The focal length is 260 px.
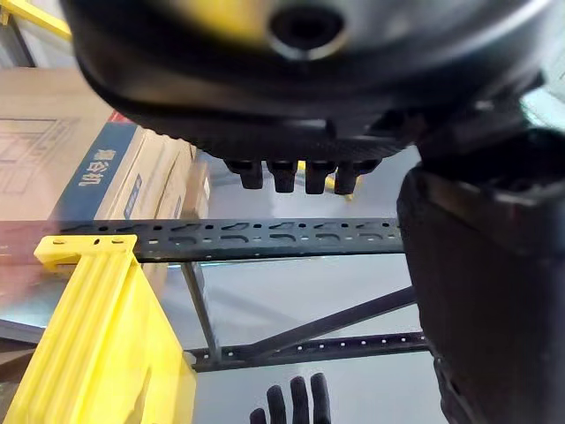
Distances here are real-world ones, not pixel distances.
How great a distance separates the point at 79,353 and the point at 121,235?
0.13 metres

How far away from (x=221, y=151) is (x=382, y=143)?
41 millimetres

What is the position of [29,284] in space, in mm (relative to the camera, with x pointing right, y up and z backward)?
(-287, -61, -278)

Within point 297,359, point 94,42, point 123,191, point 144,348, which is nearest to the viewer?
point 94,42

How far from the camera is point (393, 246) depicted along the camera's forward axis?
0.33 m

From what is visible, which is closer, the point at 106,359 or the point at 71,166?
the point at 106,359

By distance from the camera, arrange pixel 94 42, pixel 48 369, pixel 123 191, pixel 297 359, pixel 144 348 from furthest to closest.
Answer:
pixel 297 359, pixel 123 191, pixel 144 348, pixel 48 369, pixel 94 42

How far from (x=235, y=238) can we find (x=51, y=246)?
0.19m

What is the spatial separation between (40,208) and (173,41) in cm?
61.4

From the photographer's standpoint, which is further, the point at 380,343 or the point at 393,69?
the point at 380,343

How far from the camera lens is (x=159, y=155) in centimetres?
71.4

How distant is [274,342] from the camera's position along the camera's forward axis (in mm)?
629

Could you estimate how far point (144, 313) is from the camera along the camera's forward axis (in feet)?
1.02

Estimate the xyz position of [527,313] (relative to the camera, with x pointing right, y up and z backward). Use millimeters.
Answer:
(38, -14, -43)

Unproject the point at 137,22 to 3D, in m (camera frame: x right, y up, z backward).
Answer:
(-0.025, 0.032, -0.041)

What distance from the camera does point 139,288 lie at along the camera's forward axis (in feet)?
0.96

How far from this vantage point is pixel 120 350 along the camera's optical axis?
0.25 meters

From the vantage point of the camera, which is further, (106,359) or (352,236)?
(352,236)

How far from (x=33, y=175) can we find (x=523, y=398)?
0.76 metres

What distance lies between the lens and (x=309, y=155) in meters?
0.07

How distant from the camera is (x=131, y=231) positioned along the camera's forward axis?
0.31m

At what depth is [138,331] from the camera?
0.30 metres

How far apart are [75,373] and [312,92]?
0.921 feet
